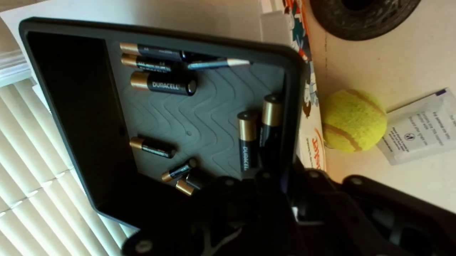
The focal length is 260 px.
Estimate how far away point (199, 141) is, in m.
0.206
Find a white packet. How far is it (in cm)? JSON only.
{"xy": [420, 134], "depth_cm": 26.5}
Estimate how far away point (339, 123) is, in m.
0.240
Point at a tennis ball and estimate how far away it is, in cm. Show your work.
Location: (353, 114)
Edge pixels: (351, 89), (357, 151)
Apparent size = √((357 - 351)² + (151 - 89)²) = 62 px
Physical size ≈ 5.8 cm
Depth = focal length × physical size / apparent size = 260 × 5.8 / 62 = 24.3 cm
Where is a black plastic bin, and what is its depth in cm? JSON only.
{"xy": [103, 112], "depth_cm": 21.4}
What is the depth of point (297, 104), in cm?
11.2
